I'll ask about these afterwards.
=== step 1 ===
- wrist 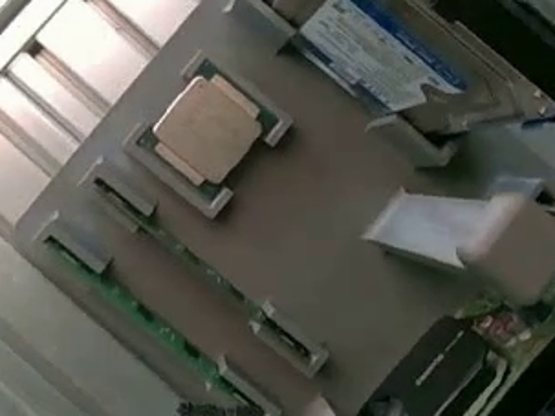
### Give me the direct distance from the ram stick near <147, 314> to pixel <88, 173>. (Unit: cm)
7.6

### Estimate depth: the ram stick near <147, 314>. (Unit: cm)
35.3

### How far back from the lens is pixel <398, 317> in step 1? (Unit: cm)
38.4

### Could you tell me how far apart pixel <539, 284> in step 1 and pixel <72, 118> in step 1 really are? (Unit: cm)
23.4

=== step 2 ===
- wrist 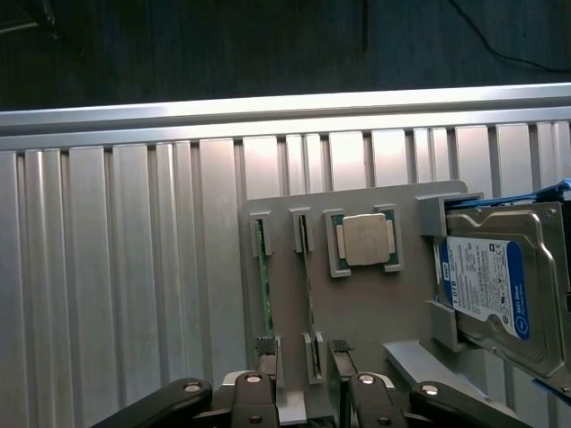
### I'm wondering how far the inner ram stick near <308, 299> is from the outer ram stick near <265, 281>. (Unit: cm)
4.1

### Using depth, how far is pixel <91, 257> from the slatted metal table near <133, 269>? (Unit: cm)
4.0

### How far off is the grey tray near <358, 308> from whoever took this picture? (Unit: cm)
31.6

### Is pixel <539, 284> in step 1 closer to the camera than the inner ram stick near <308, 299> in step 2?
Yes.

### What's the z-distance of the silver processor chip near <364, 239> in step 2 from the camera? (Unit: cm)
30.5

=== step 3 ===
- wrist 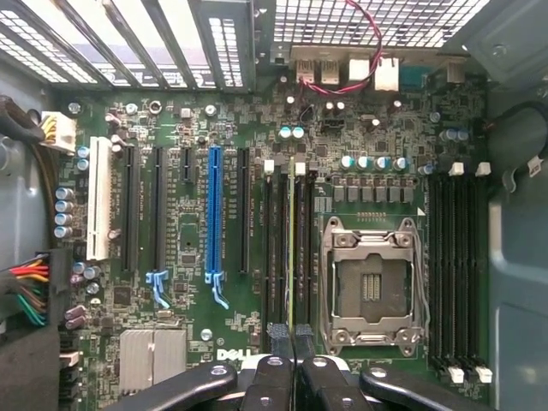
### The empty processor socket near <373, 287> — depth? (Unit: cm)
24.9

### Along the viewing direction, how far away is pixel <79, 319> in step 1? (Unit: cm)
36.8

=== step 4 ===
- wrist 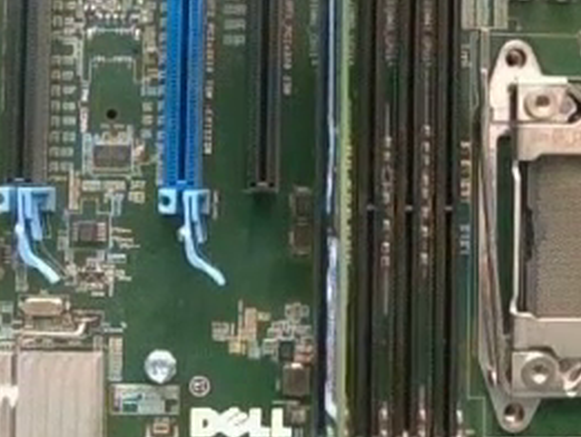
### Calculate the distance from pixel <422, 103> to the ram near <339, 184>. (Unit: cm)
3.8

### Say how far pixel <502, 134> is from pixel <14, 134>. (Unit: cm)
12.8

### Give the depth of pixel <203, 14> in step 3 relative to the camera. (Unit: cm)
15.5

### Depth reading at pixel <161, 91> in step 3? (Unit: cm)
25.0

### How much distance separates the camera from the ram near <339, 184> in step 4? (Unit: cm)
21.2

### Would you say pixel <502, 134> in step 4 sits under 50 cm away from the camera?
Yes.

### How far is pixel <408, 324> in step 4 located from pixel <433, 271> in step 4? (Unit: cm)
1.6

